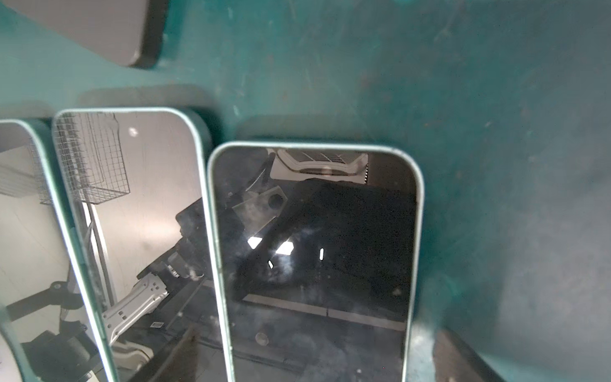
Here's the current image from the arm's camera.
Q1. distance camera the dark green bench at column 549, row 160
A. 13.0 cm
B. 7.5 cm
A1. B.

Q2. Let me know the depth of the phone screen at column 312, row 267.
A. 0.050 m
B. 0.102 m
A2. B.

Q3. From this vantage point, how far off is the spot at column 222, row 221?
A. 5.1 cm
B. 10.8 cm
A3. B.

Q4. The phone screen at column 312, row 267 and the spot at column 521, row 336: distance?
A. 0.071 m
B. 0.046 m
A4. A.

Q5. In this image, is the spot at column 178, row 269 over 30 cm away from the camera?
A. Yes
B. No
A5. B.

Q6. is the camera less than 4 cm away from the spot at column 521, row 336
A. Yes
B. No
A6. B.

